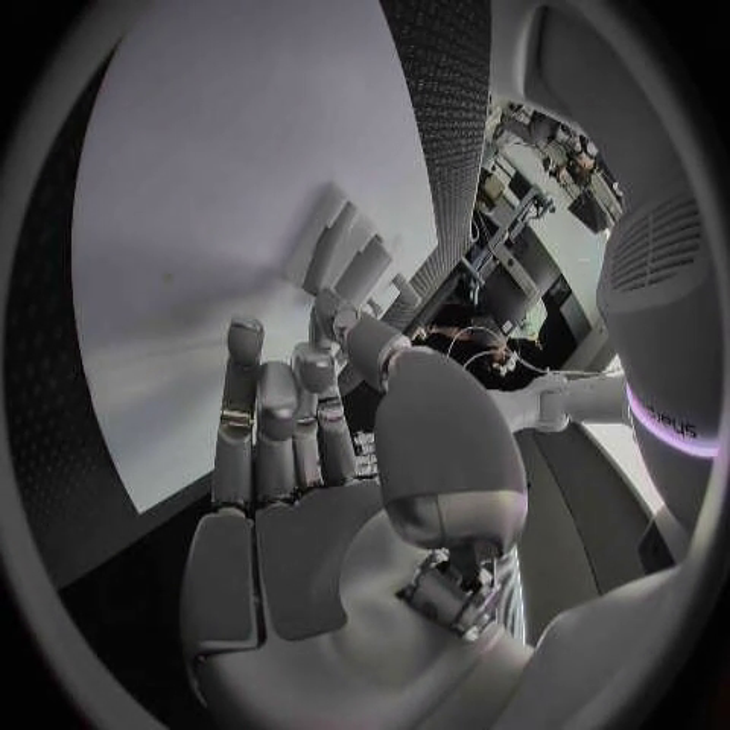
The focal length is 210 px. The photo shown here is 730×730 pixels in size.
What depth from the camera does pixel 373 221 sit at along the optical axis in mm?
149

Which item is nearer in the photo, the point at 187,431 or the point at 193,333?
the point at 193,333

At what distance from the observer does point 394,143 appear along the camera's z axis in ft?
0.33

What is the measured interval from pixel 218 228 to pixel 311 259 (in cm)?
5.9

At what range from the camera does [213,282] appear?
8.4 cm

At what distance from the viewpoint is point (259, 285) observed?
0.11 meters

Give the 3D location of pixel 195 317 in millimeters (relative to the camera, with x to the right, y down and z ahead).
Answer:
(-89, -20, 87)

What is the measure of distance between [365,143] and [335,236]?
1.92 inches

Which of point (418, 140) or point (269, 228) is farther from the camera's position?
point (418, 140)

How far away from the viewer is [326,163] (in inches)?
3.33

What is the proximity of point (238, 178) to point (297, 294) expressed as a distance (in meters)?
0.09

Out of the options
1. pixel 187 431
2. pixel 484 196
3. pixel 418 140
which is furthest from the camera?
pixel 484 196

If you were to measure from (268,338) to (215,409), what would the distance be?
77mm

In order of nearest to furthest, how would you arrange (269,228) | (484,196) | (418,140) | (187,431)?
(269,228) < (418,140) < (187,431) < (484,196)

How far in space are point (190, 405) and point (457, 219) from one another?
43.1 centimetres

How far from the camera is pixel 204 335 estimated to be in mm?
100

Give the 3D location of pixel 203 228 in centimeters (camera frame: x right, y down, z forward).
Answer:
(-6.6, -4.5, 6.3)

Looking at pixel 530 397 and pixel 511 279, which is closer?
pixel 530 397

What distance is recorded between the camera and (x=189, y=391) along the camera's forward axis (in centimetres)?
11.4

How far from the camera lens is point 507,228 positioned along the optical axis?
0.91 m

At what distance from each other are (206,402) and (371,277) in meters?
0.16

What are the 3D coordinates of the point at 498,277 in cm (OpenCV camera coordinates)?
(84.3, -42.3, 104.0)

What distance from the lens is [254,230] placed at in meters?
0.08
